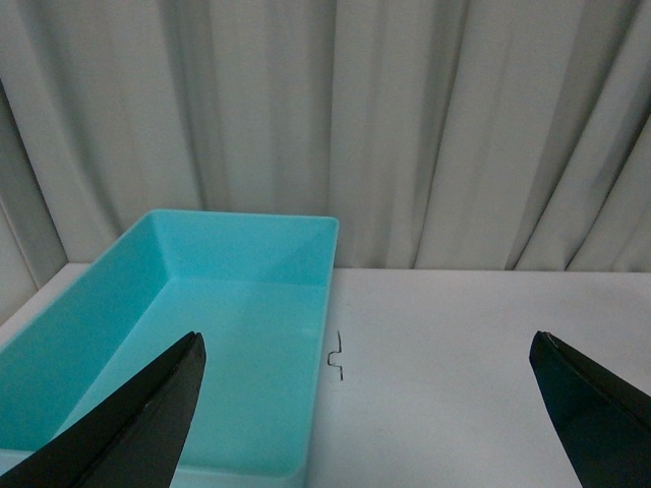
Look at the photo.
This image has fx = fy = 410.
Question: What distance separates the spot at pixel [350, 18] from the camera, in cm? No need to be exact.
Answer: about 40 cm

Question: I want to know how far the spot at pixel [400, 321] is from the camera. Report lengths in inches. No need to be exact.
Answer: about 19 in

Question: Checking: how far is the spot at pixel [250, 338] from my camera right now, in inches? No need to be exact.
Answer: about 18 in

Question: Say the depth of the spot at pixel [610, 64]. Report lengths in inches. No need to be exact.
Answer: about 18 in

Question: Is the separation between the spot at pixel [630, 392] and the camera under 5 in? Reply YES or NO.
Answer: YES

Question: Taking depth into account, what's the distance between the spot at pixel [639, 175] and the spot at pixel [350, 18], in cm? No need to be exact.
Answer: about 39 cm

